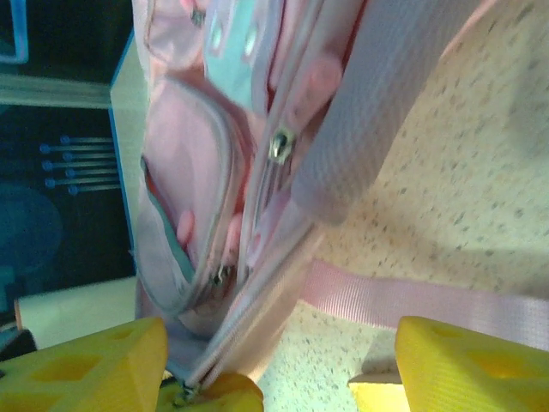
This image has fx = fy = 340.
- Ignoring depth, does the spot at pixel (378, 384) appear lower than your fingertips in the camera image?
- Yes.
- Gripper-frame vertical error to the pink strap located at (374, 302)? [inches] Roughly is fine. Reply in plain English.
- The TCP, moving up or down in the gripper frame to center on the pink strap located at (374, 302), needs to go 3 inches down.
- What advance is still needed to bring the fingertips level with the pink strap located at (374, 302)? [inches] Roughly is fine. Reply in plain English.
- The forward offset of the pink strap located at (374, 302) from the gripper's fingertips along the gripper's pointing direction is 4 inches.
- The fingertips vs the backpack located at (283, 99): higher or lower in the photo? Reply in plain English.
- The fingertips are lower in the photo.
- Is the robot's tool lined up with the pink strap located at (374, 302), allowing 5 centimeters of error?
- No.
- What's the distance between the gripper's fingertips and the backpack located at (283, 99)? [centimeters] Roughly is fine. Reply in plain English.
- The backpack located at (283, 99) is located 9 centimeters from the end effector's fingertips.
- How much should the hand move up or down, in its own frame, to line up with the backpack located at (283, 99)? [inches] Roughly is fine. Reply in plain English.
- The up/down move of the end effector in its own frame that lines it up with the backpack located at (283, 99) is 2 inches up.
